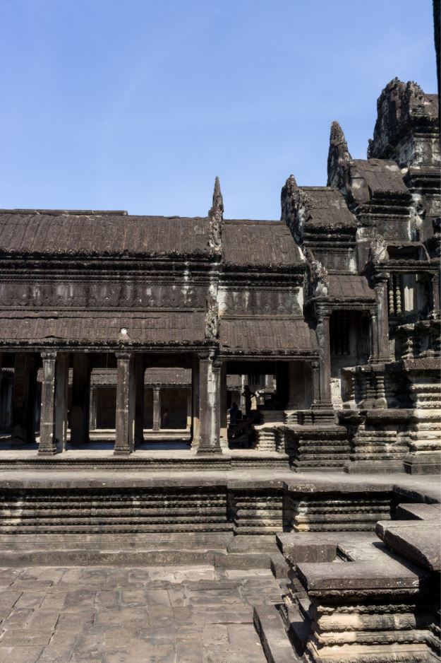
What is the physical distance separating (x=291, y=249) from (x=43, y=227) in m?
6.36

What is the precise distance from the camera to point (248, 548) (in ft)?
30.7

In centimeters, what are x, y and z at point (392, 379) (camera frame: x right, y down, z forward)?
(351, 97, 1164)

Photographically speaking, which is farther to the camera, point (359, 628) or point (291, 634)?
point (291, 634)

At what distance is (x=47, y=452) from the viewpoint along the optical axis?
12094 millimetres

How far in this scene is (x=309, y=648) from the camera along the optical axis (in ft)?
15.9

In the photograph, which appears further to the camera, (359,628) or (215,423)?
(215,423)

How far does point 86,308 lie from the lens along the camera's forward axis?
13266 millimetres

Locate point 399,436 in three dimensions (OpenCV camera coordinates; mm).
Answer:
(3412, 1995, 10859)

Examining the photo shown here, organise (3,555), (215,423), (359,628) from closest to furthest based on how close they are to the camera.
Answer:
(359,628)
(3,555)
(215,423)

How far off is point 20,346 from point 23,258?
7.87ft

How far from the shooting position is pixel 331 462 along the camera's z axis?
37.5 ft

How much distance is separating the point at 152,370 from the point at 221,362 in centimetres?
1651

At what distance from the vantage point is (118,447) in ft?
39.9

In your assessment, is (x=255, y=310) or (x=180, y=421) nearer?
(x=255, y=310)

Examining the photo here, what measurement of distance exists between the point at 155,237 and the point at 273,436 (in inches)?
234

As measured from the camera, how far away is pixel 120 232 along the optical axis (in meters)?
14.6

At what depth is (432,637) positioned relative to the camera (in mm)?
4527

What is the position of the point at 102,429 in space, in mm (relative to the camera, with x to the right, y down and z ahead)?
(-6195, 5138, 29984)

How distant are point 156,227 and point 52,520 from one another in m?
7.94

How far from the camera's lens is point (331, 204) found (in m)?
15.5

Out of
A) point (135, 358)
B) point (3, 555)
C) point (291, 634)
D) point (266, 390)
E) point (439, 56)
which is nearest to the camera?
point (439, 56)

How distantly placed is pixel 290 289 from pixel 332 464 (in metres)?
4.59
